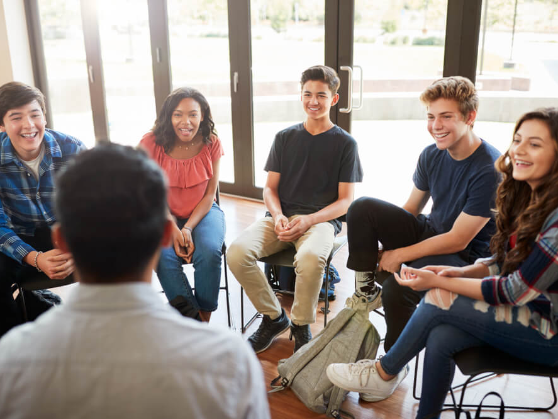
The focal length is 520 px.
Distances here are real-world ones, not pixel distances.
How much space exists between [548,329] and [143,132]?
4.92 m

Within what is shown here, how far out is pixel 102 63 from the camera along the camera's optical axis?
5.65 meters

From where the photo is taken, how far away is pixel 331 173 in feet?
8.58

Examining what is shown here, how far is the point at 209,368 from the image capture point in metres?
0.81

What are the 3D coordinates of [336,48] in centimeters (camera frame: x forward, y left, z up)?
(381, -42, 117)

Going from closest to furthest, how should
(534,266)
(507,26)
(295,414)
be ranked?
(534,266), (295,414), (507,26)

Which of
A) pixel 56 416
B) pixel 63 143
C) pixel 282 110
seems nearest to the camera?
pixel 56 416

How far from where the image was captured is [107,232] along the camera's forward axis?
82cm

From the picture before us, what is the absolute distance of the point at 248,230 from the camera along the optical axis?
2.53 m

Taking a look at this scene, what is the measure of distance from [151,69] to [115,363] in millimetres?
4810

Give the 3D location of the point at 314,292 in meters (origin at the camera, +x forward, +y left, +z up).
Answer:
(2.28, -0.16, -0.36)

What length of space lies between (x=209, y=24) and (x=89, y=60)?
1830 mm

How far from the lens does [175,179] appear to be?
2.62 meters

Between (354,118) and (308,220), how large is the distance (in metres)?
1.73

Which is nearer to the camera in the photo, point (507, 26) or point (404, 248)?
point (404, 248)

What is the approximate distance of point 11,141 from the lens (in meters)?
2.31

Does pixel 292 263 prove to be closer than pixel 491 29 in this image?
Yes

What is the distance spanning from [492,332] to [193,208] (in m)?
1.55

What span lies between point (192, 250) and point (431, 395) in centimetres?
121

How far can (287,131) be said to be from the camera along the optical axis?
2.73 meters

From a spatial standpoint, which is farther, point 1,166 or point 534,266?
point 1,166

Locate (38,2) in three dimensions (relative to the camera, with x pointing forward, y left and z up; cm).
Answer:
(600, 277, 238)

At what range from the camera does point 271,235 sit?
250 centimetres
